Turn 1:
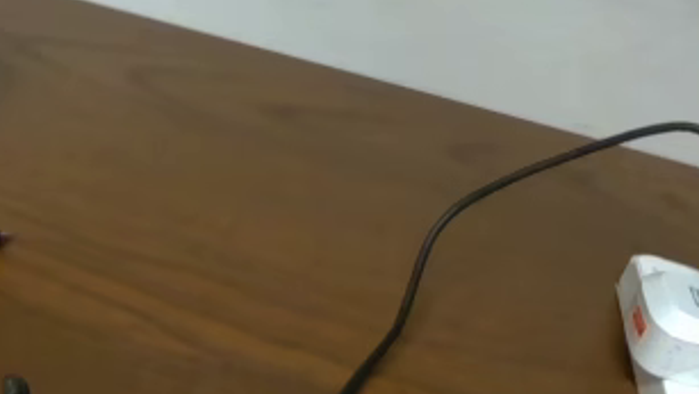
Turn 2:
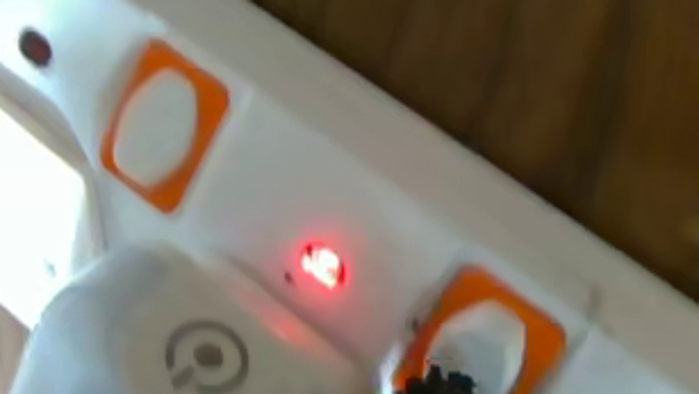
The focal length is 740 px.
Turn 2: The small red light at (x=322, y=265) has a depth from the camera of 3.9 inches.
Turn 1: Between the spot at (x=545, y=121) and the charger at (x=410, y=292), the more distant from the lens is the spot at (x=545, y=121).
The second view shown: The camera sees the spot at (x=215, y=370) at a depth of 3.1 inches.
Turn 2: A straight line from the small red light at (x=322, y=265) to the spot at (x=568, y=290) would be 1.2 inches long.
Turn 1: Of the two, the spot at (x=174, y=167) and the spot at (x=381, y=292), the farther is the spot at (x=174, y=167).
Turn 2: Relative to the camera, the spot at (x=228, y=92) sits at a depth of 3.9 inches.
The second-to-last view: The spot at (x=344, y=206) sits 17.7 inches from the camera.
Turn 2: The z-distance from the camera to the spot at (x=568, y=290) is 3.5 inches.
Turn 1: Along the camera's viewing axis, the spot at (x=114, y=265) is 14.5 inches out.
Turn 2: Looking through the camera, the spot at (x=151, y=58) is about 4.1 inches away.
